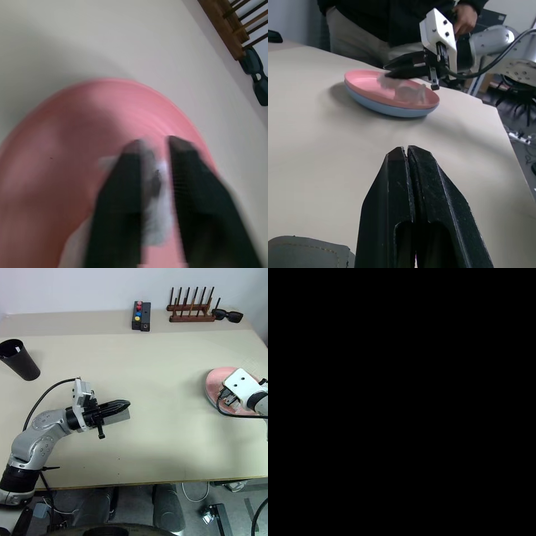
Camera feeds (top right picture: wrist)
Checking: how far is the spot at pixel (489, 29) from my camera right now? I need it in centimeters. Close to 35.7 cm.
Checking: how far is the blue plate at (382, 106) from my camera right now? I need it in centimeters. Close to 36.0 cm.
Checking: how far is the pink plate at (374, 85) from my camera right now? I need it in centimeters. Close to 47.7 cm.
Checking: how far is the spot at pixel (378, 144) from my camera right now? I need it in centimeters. Close to 29.9 cm.
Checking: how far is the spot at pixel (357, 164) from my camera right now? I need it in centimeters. Close to 25.3 cm.
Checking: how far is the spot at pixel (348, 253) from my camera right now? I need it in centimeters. Close to 13.5 cm.
